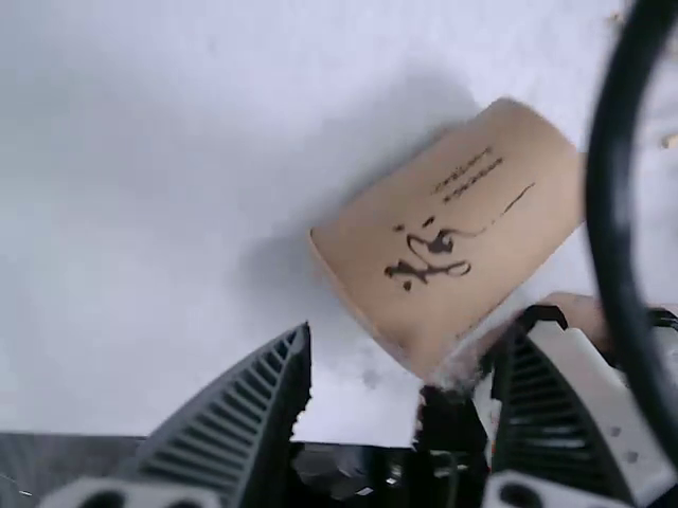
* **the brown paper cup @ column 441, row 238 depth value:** 15.0 centimeters
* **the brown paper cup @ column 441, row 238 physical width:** 5.6 centimeters
